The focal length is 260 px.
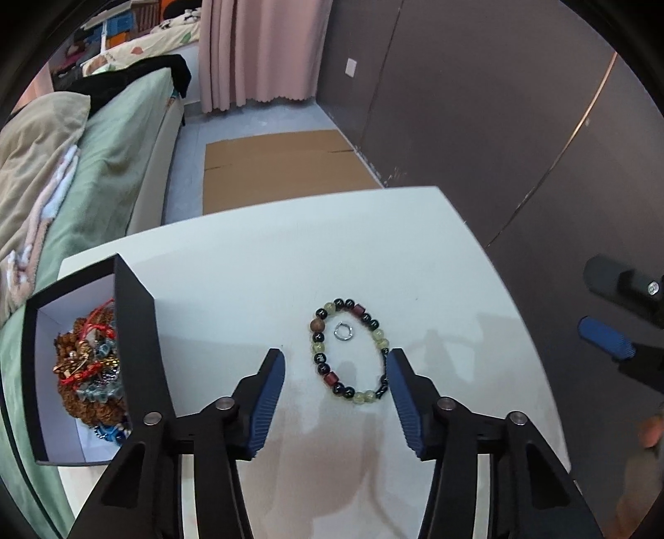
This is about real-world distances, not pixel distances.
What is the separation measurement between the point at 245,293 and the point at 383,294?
0.339ft

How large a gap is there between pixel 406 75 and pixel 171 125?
90.8 centimetres

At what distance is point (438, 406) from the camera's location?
74mm

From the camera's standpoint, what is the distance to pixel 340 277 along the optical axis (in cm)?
19.4

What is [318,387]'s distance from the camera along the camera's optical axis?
0.153m

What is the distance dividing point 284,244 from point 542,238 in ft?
1.776

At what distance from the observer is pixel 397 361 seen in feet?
0.339

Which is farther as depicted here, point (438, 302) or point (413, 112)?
point (413, 112)

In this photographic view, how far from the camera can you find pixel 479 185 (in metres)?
0.541

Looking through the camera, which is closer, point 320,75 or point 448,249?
point 448,249

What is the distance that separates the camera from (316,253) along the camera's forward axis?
0.202 metres

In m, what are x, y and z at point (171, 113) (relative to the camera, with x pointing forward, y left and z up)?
(0.702, 0.666, 0.718)

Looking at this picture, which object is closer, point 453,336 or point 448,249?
point 453,336

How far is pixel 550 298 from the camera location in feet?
1.368

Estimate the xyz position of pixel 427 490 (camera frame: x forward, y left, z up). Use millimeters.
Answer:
(125, -64, -138)

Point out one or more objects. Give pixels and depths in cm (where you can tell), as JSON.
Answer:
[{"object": "dark panelled wall", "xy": [477, 125], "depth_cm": 47.3}, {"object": "bed", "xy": [116, 158]}, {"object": "open black box", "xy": [137, 331], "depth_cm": 11.4}, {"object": "small silver ring", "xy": [343, 331]}, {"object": "white table", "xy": [291, 257], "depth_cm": 19.7}]

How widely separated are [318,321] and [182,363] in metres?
0.099

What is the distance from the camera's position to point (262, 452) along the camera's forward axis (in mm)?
127
